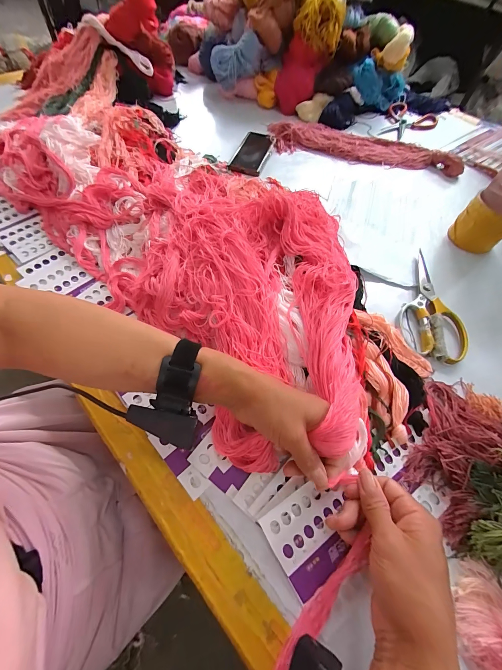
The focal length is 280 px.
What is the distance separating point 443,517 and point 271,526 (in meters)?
0.181

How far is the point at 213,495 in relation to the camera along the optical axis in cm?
29.8

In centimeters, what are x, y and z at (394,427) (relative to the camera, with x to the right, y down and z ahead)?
(16.9, 10.8, 33.1)

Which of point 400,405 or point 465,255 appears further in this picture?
point 465,255

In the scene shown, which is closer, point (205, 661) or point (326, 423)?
point (326, 423)

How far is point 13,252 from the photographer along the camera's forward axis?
0.457 meters

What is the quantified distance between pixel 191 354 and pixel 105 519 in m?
0.236

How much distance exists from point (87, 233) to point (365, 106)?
2.740 feet

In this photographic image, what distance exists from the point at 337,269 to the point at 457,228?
32.2cm

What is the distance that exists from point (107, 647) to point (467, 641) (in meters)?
0.362

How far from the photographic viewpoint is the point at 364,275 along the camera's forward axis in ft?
1.543

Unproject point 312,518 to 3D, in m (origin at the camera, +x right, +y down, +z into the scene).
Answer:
(0.063, 0.187, 0.285)

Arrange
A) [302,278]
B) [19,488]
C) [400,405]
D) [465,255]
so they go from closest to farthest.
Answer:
[19,488] → [400,405] → [302,278] → [465,255]

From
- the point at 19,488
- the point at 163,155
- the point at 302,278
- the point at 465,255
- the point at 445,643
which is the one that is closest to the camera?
the point at 445,643

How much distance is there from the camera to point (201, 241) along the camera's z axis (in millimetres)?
381

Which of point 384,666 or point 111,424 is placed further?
point 111,424

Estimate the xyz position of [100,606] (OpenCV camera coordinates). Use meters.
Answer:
(-0.160, 0.289, 0.299)

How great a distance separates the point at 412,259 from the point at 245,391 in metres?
0.424

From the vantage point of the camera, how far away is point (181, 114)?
747mm

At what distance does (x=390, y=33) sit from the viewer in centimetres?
73.5

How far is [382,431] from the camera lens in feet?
1.085

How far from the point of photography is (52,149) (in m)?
0.494

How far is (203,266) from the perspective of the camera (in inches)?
14.57
